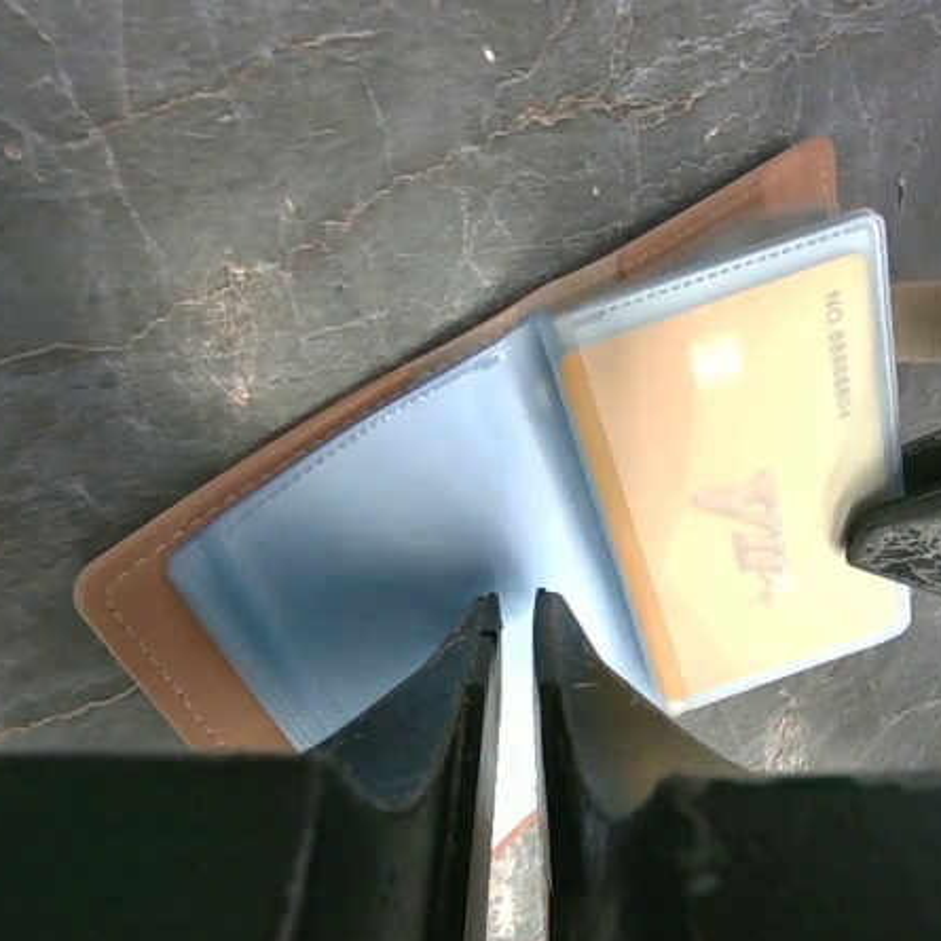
width of the yellow card, in cm? 5.5 centimetres.
